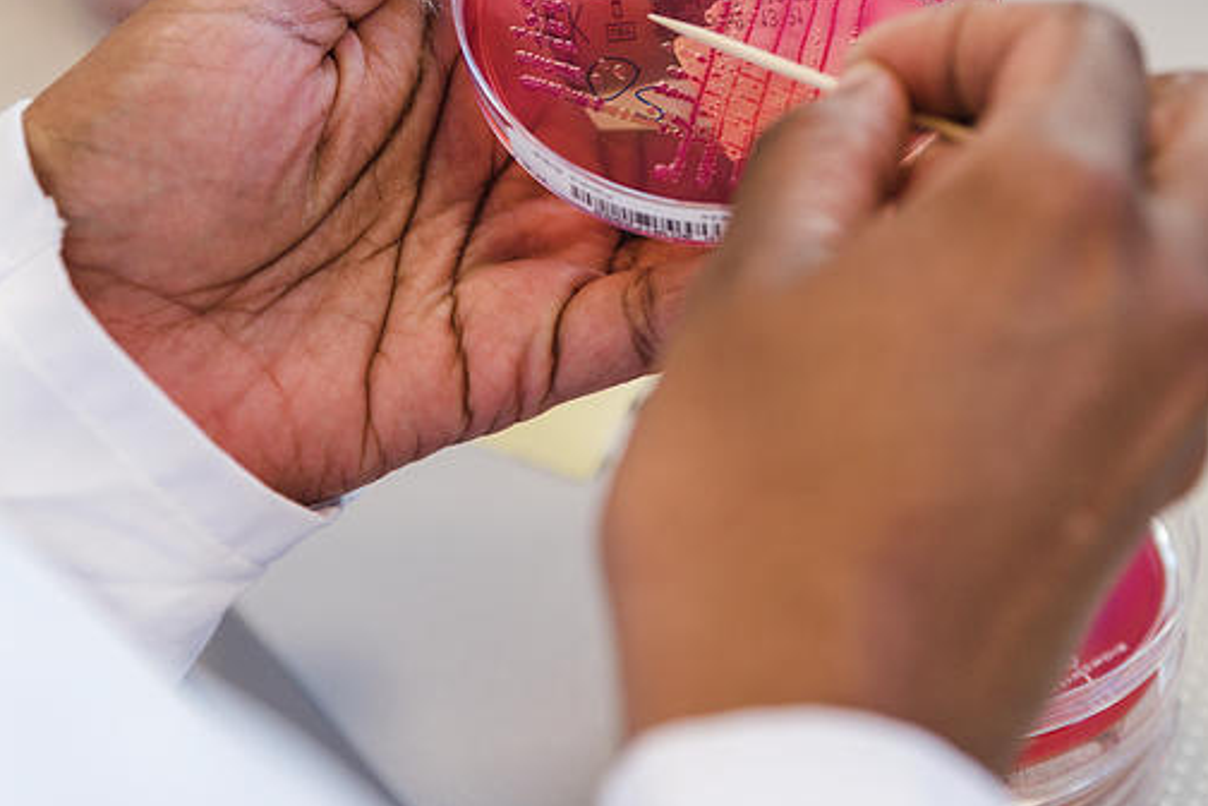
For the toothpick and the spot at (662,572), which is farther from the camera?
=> the toothpick
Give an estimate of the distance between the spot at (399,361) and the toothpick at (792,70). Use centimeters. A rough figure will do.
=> 10 centimeters
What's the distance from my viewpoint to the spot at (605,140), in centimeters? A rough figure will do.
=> 59 centimeters
